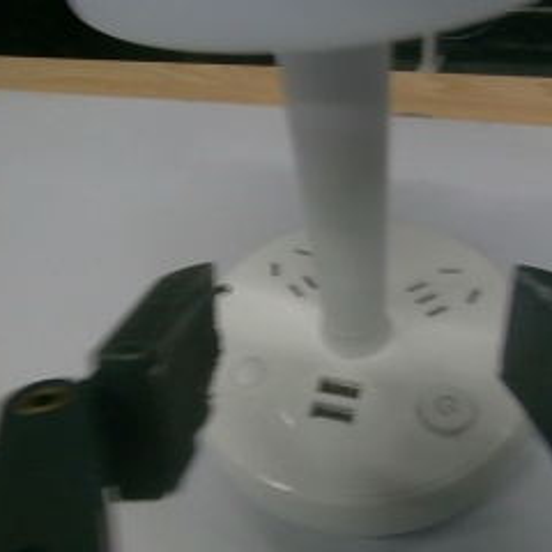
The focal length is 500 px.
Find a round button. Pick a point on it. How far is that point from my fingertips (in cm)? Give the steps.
Where the fingertips would meet: at (351, 304), depth ~ 11.2 cm
Round button: at (447, 405), depth ~ 14.7 cm
Ahead = object depth - fingertip depth = 14.7 - 11.2 = 3.5 cm
Right of the fingertips ~ 3.1 cm
Down from the fingertips ~ 3.2 cm
Straight-line distance = sqrt(ahead**2 + right**2 + down**2) = sqrt(3.5**2 + 3.1**2 + 3.2**2) = 5.7 cm
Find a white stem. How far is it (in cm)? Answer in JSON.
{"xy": [339, 77], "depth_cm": 10.0}
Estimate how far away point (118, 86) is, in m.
0.415
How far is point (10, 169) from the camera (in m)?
0.323
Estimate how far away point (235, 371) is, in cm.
16.5
